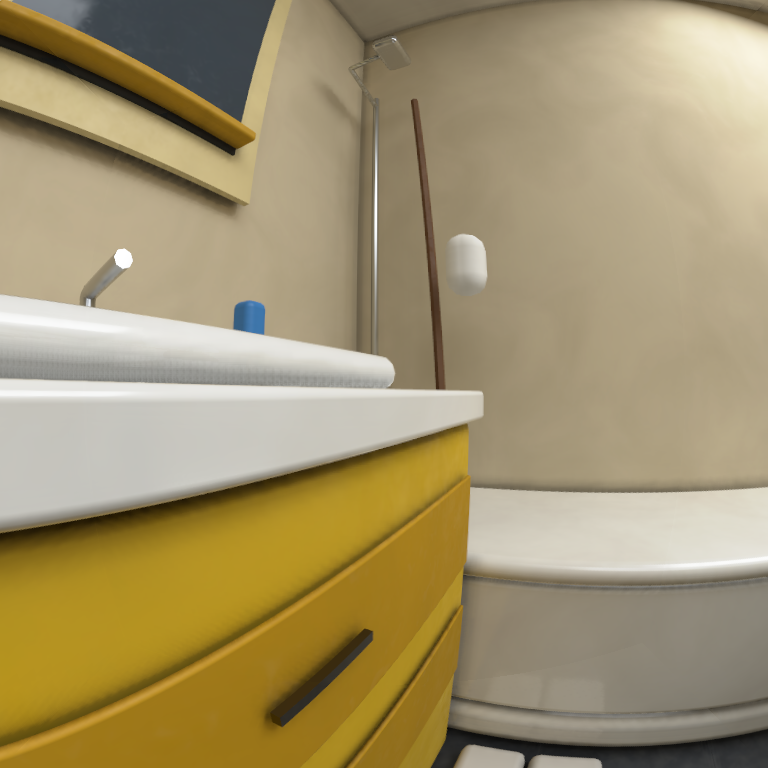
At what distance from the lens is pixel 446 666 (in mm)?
529

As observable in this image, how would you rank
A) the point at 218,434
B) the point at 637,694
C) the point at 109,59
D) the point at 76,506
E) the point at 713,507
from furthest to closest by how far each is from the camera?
the point at 713,507 > the point at 637,694 > the point at 109,59 > the point at 218,434 > the point at 76,506

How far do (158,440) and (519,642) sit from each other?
2.524ft

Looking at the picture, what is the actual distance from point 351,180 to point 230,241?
0.75 meters

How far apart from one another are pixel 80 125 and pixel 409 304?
1.13 meters

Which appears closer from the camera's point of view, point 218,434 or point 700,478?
point 218,434

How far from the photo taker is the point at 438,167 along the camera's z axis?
4.238 ft

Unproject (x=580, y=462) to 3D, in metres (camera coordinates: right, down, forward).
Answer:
(0.611, 0.244, 1.066)

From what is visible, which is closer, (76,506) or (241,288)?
(76,506)

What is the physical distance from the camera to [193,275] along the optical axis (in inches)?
30.34

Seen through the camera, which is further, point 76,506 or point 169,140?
point 169,140

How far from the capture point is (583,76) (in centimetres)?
101.5

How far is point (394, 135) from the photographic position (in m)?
1.38

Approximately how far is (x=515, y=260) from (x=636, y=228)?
1.436 ft

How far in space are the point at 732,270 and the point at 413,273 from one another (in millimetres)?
1132

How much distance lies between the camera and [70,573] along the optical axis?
10.1cm

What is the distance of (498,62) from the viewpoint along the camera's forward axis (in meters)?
1.17

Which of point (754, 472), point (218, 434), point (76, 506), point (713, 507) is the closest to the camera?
point (76, 506)

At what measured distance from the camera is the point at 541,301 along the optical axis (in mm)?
1132

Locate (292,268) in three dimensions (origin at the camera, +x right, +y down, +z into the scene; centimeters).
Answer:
(-27.4, -34.6, 109.1)

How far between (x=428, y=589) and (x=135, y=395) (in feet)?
1.40

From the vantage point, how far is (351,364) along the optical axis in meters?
0.44

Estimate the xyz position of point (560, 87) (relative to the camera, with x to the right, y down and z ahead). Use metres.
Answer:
(0.686, -1.153, 1.062)
